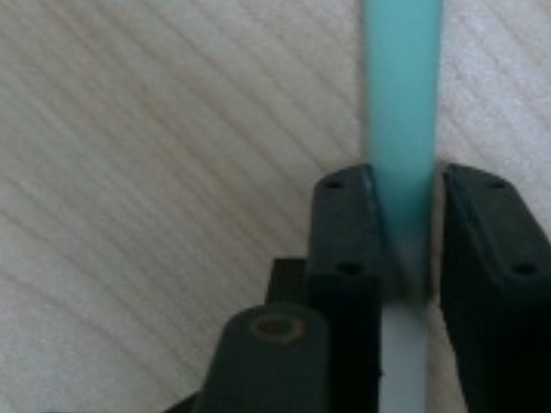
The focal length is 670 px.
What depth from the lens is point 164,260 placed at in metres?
0.11

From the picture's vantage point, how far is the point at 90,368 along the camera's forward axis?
0.382 ft

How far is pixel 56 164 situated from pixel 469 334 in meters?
0.07

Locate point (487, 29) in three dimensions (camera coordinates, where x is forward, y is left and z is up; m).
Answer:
(0.102, -0.034, 0.028)

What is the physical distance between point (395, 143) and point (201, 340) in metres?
0.05

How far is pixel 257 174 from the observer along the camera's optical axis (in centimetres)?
10.8

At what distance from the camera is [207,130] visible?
108 millimetres

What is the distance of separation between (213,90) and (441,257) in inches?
1.72

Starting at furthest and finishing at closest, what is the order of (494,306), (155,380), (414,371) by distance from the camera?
(155,380) → (414,371) → (494,306)

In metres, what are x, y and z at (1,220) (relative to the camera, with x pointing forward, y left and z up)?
(0.113, 0.043, -0.002)

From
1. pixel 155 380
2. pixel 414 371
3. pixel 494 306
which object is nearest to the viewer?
pixel 494 306

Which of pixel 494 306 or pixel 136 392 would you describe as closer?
pixel 494 306

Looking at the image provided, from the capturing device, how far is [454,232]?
8.4 cm

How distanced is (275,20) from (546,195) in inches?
2.05

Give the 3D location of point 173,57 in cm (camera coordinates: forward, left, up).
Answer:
(10.6, 1.5, 2.3)

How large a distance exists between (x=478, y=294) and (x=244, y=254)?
0.04 meters

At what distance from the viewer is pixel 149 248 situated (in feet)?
0.37

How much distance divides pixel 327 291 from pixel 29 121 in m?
0.06

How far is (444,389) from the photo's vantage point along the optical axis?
9.7 centimetres

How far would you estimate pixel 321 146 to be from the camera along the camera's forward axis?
10.7 cm

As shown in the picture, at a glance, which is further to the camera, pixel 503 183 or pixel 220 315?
pixel 220 315

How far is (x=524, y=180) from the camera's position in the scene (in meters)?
0.11

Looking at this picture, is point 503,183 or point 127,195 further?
point 127,195
